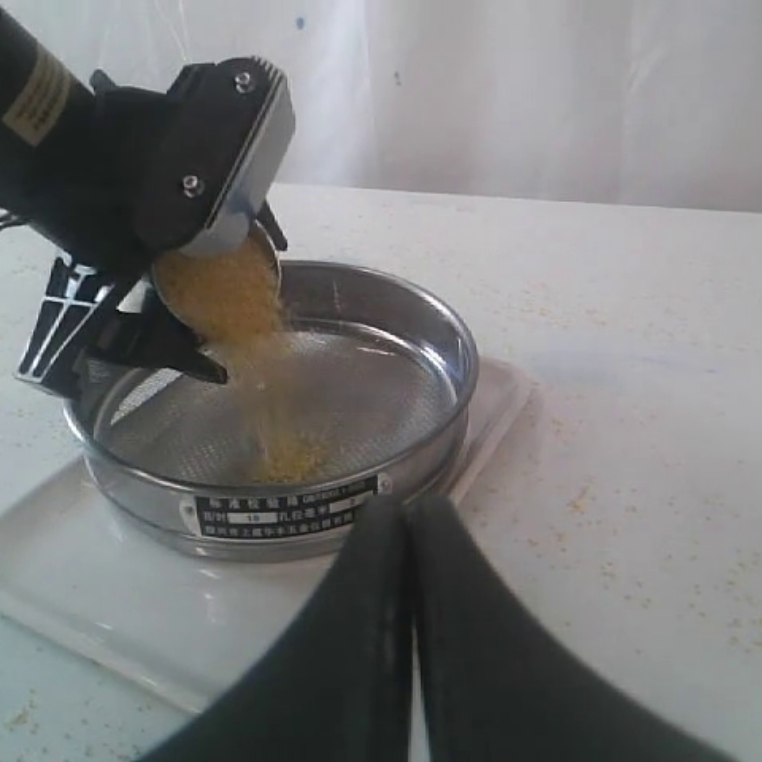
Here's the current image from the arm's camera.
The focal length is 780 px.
Q: The grains near (245, 334) — depth in m?
A: 0.358
Q: Which side would I find the grains near (245, 334) on relative to my fingers, left or right?
A: left
